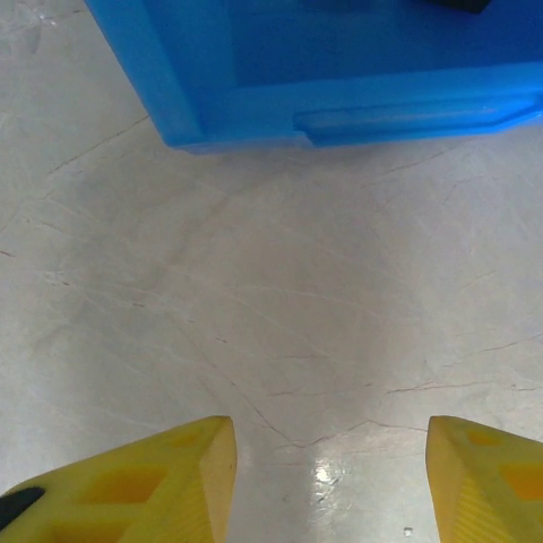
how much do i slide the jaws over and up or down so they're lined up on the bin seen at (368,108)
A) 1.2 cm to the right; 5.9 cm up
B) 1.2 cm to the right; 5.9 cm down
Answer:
A
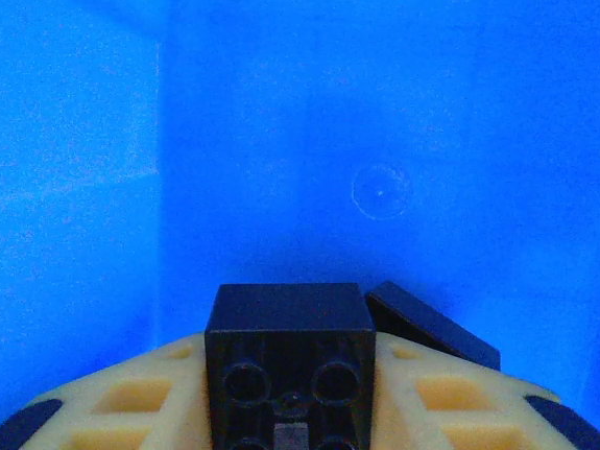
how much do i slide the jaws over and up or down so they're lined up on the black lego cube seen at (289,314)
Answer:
0.0 cm to the left; 1.8 cm up
